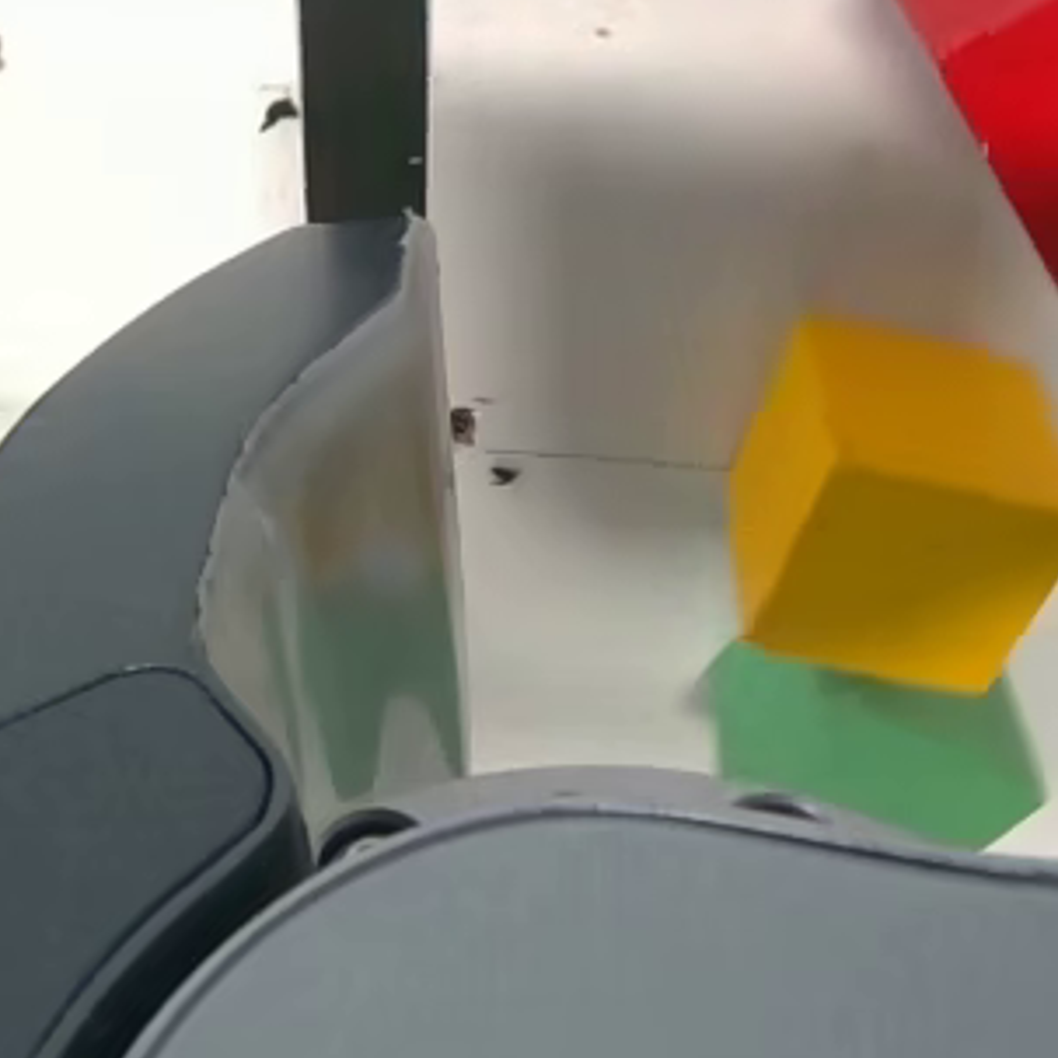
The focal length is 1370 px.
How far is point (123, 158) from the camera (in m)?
0.223
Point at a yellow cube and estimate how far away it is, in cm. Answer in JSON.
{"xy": [906, 494], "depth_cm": 19.7}
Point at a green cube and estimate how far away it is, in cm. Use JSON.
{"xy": [923, 759], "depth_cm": 23.0}
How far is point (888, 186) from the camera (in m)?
0.212
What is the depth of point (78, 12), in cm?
21.0
